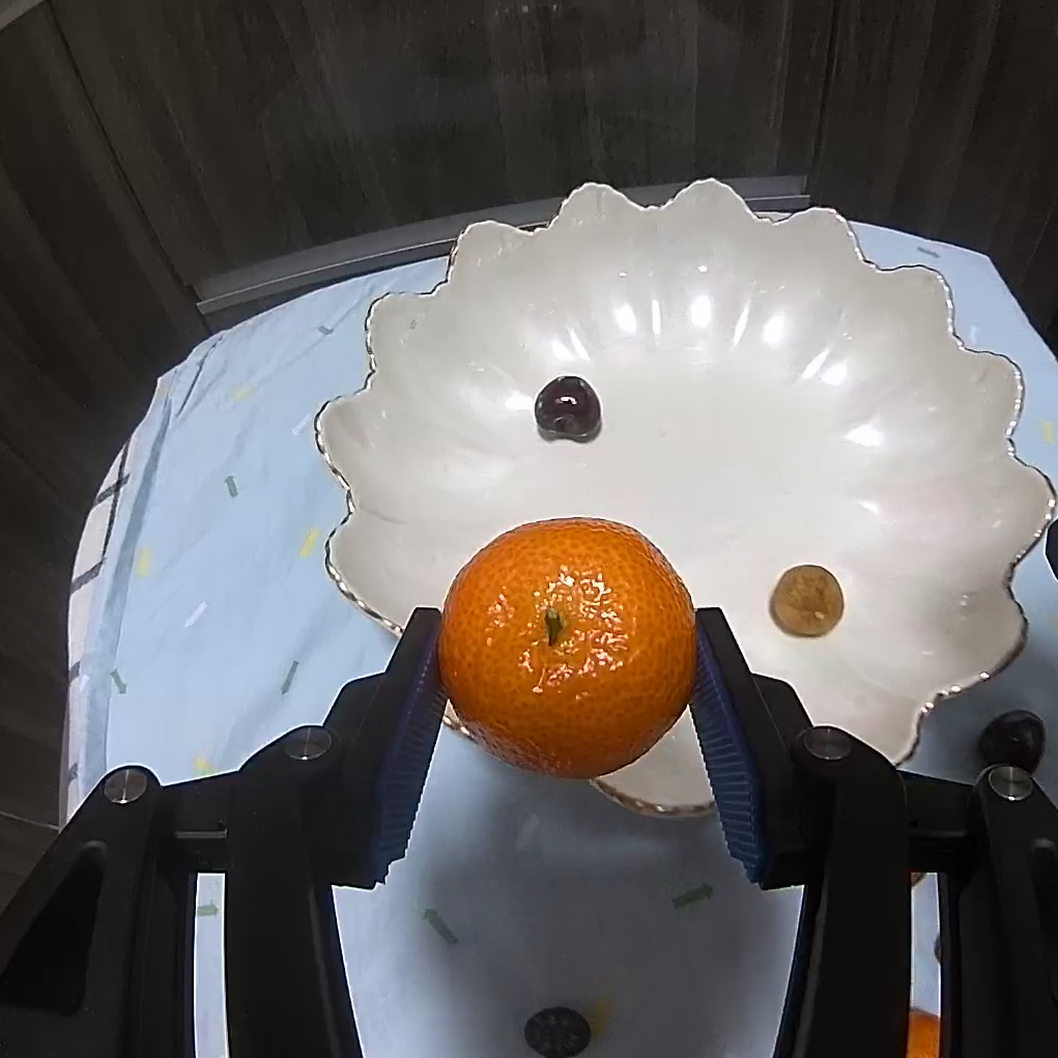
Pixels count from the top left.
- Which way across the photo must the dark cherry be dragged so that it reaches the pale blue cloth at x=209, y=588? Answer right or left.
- Left.
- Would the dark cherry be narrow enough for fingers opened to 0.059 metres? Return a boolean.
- True
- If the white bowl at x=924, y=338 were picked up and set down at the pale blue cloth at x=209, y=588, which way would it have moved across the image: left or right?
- Left.
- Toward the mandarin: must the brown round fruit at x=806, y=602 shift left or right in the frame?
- Left.
